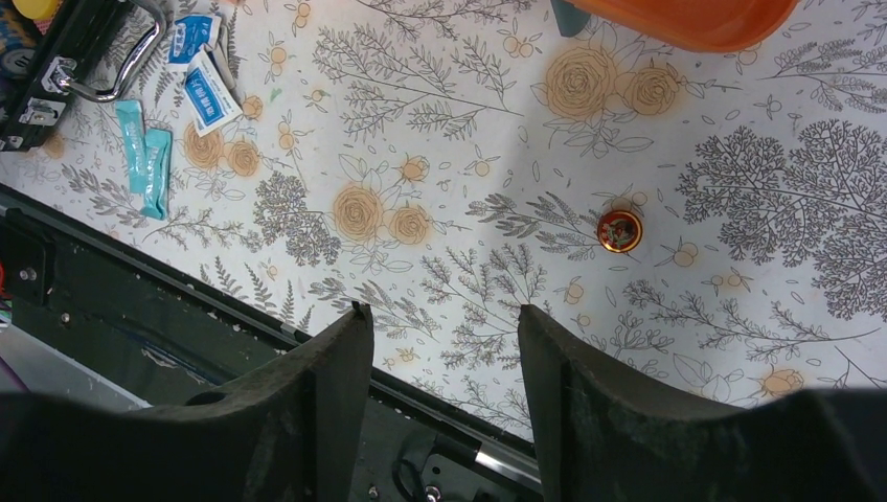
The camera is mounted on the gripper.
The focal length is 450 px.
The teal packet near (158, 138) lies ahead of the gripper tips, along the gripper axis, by 23.0 centimeters.
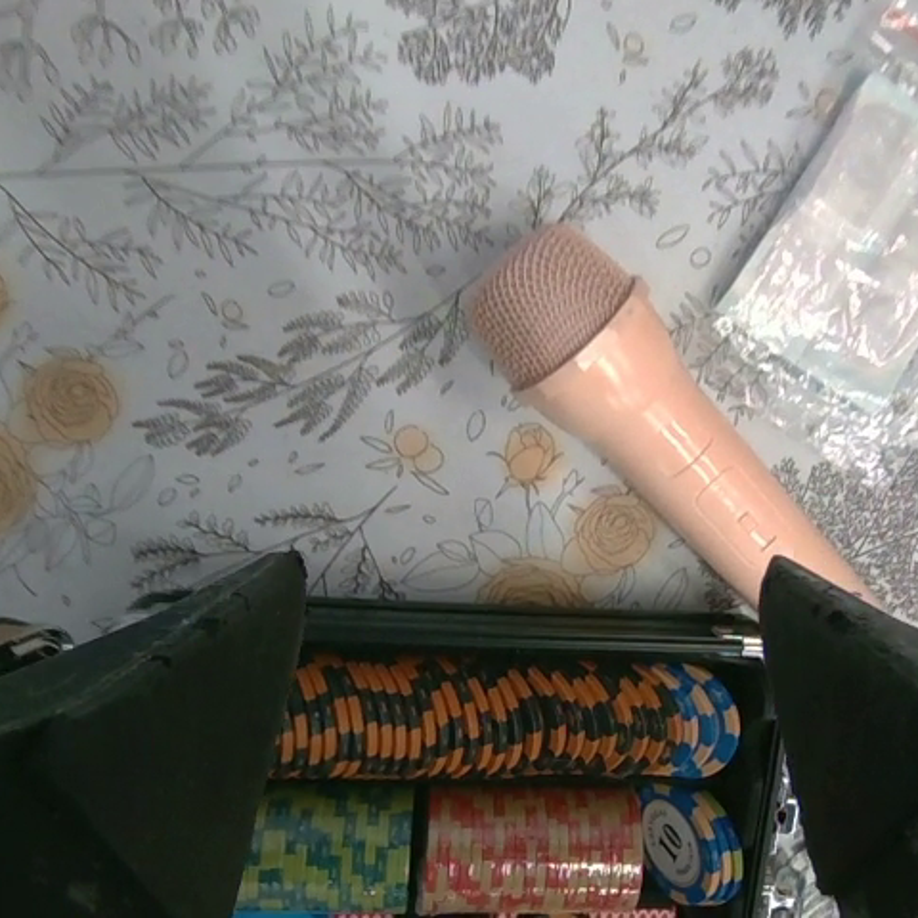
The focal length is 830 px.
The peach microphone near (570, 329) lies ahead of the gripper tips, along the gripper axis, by 8.6 centimeters.
